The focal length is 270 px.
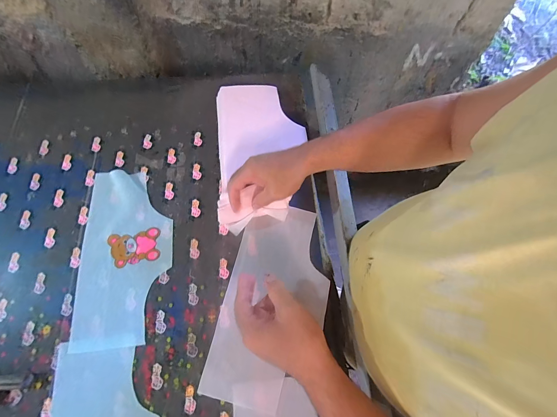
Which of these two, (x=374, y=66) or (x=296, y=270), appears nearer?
(x=296, y=270)

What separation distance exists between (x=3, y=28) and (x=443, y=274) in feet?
4.819

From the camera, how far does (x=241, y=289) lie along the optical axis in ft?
1.224

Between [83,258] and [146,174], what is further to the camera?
[146,174]

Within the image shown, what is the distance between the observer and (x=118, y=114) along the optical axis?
579 millimetres

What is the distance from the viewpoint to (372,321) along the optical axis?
13.20 inches

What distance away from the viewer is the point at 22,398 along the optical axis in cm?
39.9

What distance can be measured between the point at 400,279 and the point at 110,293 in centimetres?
44.4

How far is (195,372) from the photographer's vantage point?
1.356 feet

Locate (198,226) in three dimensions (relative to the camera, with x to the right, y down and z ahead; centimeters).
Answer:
(-14.5, 3.3, 49.5)

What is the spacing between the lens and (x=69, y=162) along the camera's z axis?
0.541m

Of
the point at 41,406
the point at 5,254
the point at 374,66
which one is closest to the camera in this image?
the point at 41,406

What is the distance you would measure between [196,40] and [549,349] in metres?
1.106

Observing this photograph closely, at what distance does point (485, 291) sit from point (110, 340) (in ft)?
1.626

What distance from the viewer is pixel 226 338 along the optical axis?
0.434m

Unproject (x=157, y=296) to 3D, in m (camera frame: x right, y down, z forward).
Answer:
(-0.200, 0.145, 0.452)

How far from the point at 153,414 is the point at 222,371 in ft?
0.363

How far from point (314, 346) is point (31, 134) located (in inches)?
26.76

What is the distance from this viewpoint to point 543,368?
179mm

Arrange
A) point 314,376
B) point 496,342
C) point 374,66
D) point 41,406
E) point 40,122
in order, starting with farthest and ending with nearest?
point 374,66 → point 40,122 → point 41,406 → point 314,376 → point 496,342

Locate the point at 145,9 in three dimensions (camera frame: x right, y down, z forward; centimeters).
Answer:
(-41.5, -62.2, 85.0)

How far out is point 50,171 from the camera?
20.93 inches

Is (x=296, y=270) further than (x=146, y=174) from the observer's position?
No
